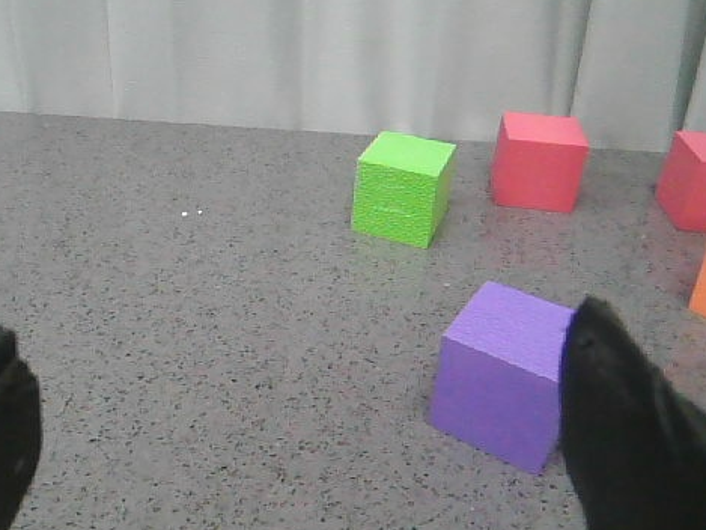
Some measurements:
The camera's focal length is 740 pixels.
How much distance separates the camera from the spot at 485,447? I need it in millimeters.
About 380 mm from the camera.
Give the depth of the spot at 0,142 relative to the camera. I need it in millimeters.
Depth: 651 mm.
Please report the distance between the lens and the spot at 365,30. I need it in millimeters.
The spot at 365,30 sits about 677 mm away.
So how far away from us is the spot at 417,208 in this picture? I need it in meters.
The spot at 417,208 sits about 0.532 m away.
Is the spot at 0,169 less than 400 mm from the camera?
Nope.
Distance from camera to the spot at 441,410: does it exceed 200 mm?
Yep.
